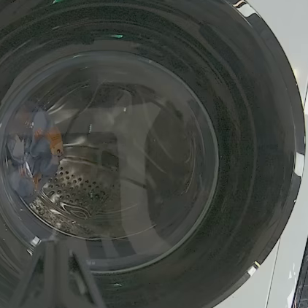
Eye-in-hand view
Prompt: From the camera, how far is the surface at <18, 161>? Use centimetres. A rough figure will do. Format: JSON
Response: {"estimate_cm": 49}

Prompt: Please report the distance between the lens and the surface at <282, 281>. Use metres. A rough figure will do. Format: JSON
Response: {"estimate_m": 0.51}

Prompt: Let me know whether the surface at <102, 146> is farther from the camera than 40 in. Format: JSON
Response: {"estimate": false}

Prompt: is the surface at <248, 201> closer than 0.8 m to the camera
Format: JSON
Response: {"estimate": true}

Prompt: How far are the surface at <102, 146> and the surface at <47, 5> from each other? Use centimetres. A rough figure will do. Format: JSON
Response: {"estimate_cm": 20}

